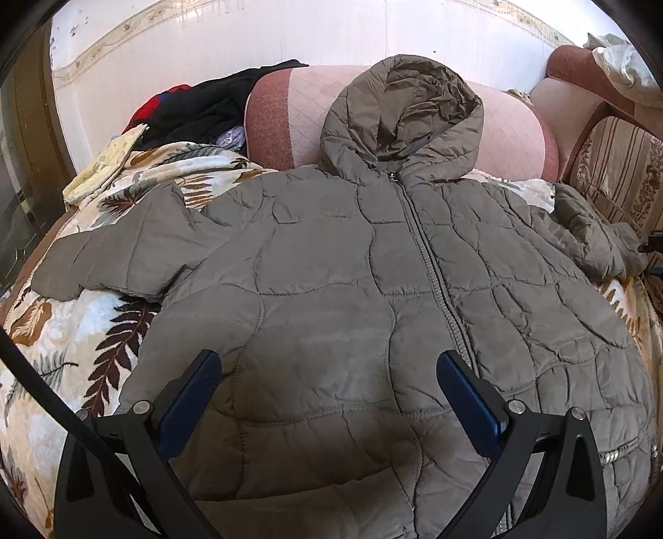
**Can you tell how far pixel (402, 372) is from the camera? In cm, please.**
approx. 14.9 centimetres

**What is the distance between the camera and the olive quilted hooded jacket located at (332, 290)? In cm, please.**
approx. 19.5 centimetres

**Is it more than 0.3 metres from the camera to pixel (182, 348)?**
no

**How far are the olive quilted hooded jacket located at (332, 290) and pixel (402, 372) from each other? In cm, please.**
approx. 8.1 centimetres

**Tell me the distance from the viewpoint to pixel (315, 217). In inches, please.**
approx. 10.4 inches

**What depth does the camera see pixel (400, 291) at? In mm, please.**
approx. 196 millimetres

